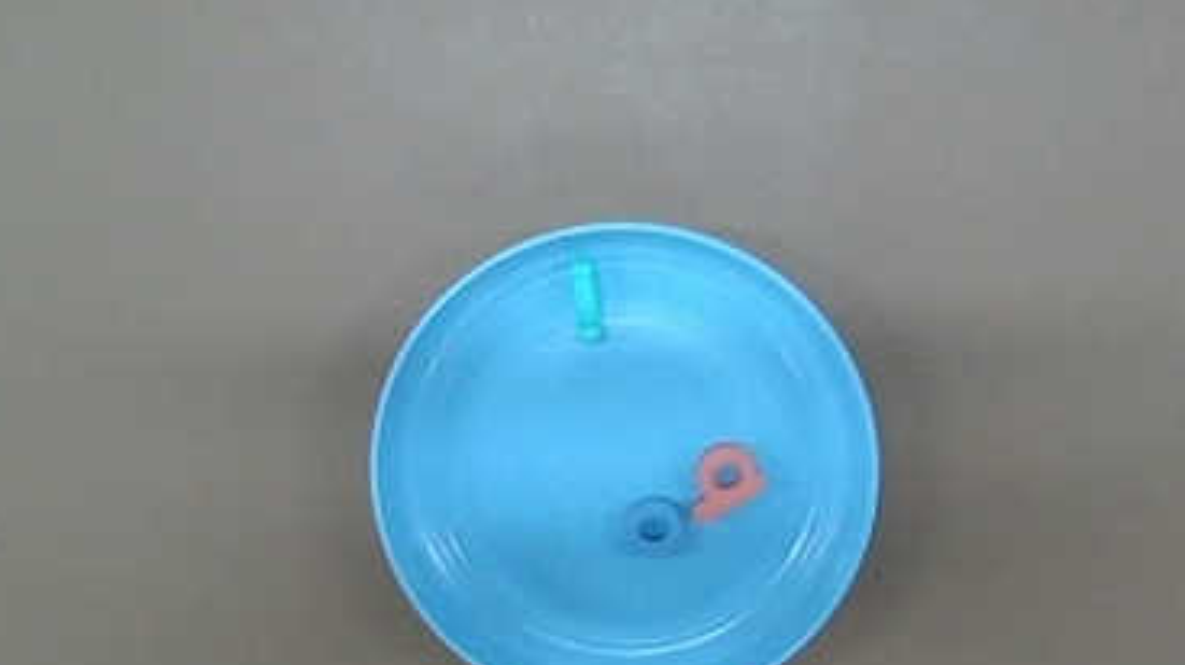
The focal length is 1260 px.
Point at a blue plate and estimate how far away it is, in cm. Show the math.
Pixel: (621, 466)
Opposite edges: (372, 469), (876, 469)
Apparent size = 876 - 372 = 504 px
Real size ≈ 19.7 cm
Depth = focal length · real size / apparent size = 1260 · 19.7 / 504 = 49.2 cm
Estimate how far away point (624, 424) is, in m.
0.505
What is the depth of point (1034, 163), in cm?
48.9
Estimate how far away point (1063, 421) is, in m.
0.505
